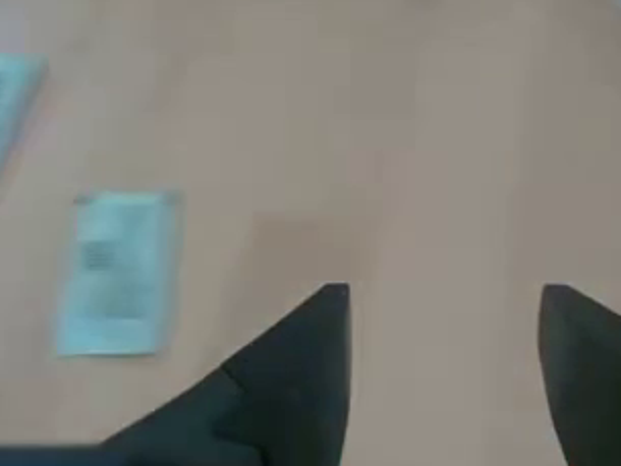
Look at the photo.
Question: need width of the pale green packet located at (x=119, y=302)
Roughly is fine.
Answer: 4 cm

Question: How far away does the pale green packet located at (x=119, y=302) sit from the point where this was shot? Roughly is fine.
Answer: 22 cm

